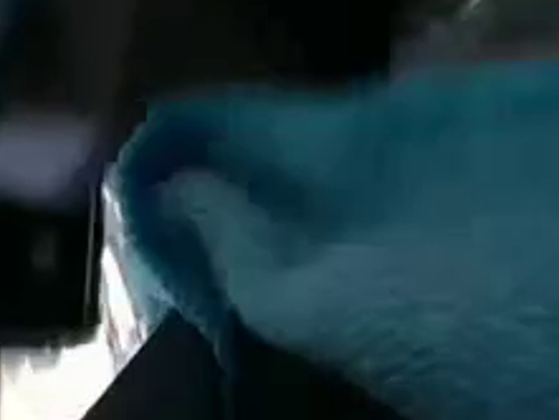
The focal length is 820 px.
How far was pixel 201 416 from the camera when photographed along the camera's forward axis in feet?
0.244

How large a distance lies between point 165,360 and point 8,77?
0.238 feet

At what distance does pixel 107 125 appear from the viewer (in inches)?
5.12

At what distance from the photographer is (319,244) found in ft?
0.348

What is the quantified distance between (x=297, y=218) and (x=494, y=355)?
1.14 inches

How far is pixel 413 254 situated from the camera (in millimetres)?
104

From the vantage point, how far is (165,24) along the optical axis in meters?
0.136

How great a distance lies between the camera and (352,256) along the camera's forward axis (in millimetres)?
104

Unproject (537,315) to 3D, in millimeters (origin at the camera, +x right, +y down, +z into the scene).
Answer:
(29, 12, 100)

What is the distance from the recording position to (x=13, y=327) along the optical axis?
0.613 ft

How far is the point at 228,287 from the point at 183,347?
14 mm

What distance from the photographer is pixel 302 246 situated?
105 mm

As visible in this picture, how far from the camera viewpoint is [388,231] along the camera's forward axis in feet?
0.353

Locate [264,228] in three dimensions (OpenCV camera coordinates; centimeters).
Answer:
(-0.2, 0.2, 10.7)

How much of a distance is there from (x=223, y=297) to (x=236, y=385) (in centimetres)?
1.6

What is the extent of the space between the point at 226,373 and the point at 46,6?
78mm

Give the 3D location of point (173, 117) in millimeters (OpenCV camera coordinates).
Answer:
(-15, -13, 113)
